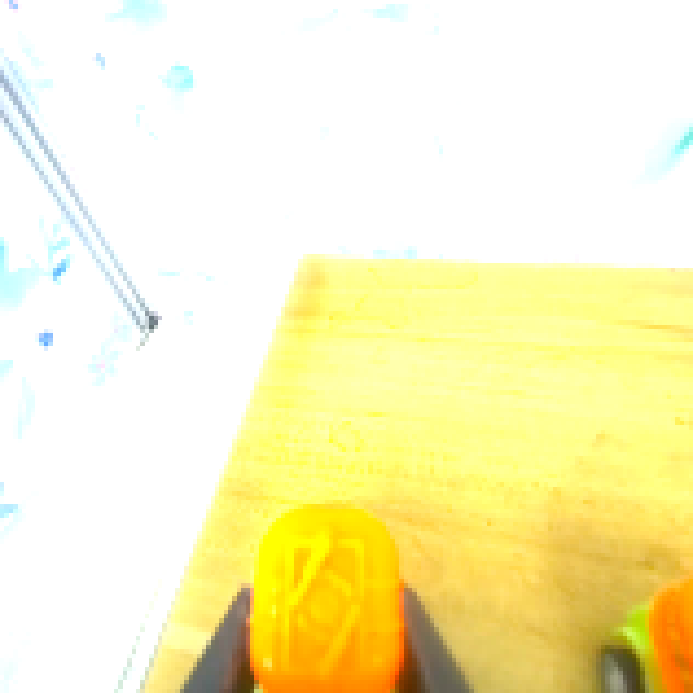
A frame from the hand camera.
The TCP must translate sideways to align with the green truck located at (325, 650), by 0.1 centimetres right.
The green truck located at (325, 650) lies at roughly 6.5 centimetres from the camera.
